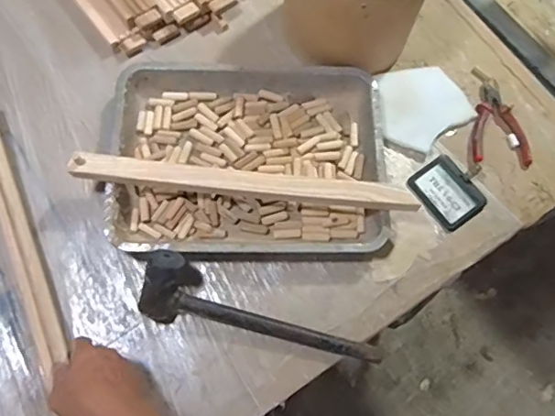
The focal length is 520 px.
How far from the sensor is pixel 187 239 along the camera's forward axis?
0.731 m

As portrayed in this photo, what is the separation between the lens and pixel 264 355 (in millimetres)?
697

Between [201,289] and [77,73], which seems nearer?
[201,289]

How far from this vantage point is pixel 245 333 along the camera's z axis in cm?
70.3

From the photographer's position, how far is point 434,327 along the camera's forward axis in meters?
1.509

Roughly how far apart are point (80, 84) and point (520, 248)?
1298 mm

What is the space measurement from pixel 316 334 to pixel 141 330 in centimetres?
23.5

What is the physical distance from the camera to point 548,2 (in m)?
1.399

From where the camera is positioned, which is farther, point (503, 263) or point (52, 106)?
point (503, 263)

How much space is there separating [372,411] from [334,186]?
930mm

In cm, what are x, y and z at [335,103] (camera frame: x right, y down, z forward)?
(9.2, -16.6, 82.2)

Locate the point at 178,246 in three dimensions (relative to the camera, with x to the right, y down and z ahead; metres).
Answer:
(-0.135, 0.051, 0.705)

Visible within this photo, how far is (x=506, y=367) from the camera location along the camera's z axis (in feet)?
4.829

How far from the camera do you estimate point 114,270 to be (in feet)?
2.379

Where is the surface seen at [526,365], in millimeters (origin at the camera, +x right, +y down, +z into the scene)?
(705, 446, 1478)

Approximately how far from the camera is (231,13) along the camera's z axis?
34.52 inches

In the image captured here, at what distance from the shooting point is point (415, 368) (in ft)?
4.754

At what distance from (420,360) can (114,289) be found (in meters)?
1.013

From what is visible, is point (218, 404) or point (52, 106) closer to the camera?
point (218, 404)

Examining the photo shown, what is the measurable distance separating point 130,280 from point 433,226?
0.444 m

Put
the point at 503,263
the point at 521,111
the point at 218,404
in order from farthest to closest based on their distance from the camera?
the point at 503,263 > the point at 521,111 > the point at 218,404

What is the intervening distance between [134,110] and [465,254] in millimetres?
535

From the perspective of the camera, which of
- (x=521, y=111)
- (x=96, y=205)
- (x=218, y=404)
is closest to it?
(x=218, y=404)
